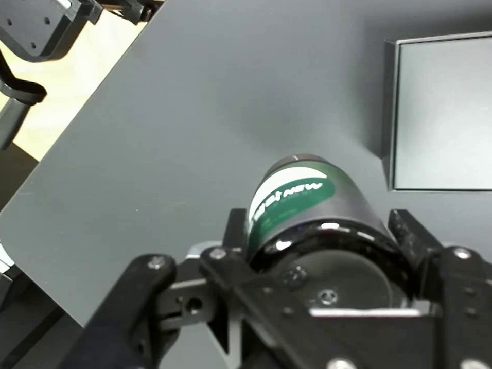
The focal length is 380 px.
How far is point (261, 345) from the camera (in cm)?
8.5
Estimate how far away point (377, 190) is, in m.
0.352
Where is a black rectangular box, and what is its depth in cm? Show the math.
Pixel: (481, 132)
Endpoints: (480, 33), (480, 190)
Apparent size = 190 - 33 = 157 px
True size ~ 10.1 cm
Distance from the camera = focal length * true size / apparent size = 380 * 10.1 / 157 = 24.4 cm
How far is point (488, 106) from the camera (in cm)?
23.8
